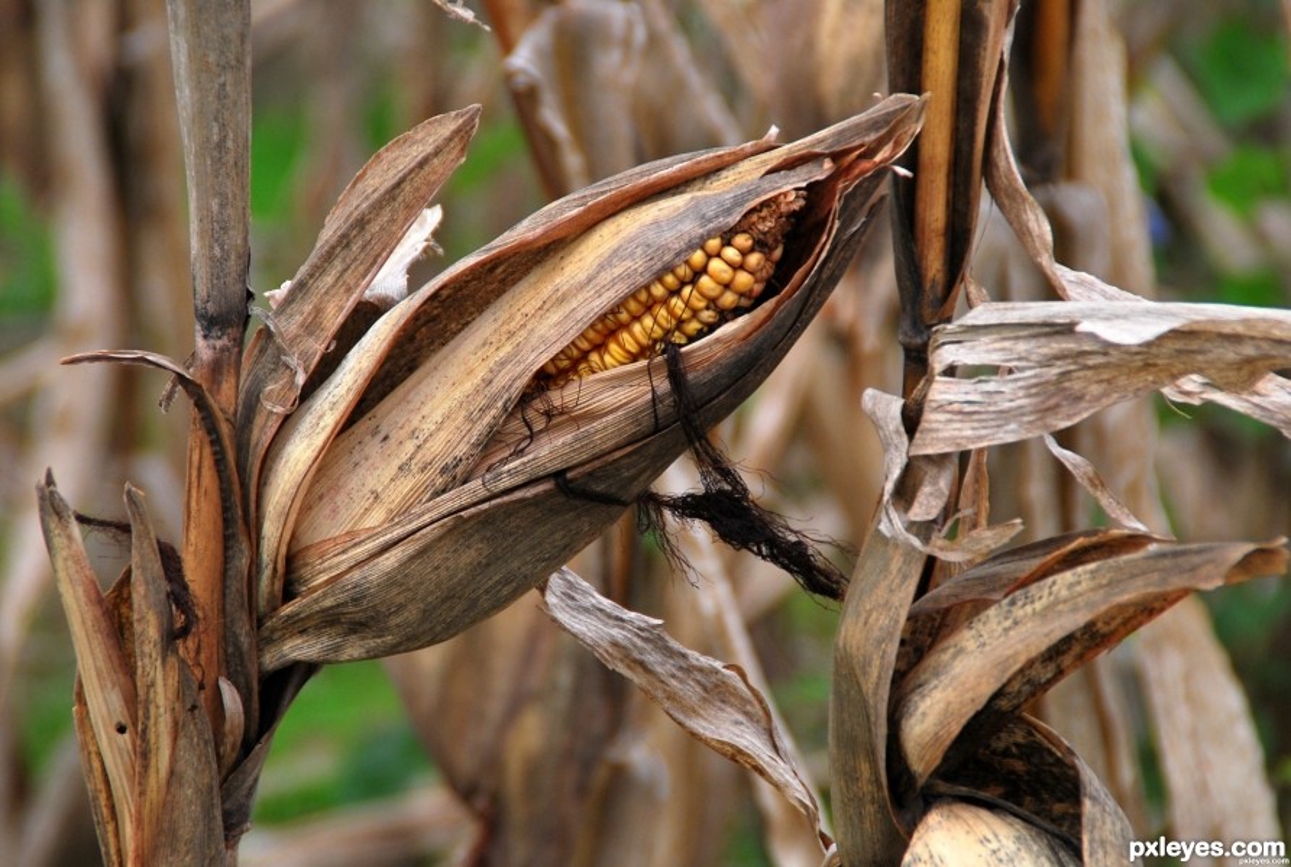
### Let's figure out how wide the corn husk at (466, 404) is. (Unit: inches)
3.6 inches

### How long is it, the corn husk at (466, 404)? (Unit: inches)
10.1 inches

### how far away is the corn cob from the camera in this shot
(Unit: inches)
24.0 inches

